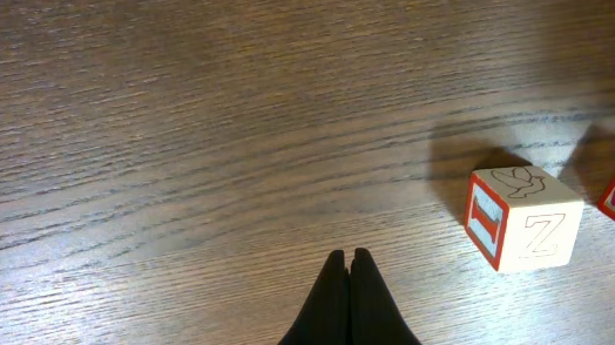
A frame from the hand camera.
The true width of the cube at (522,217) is 4.3 cm.
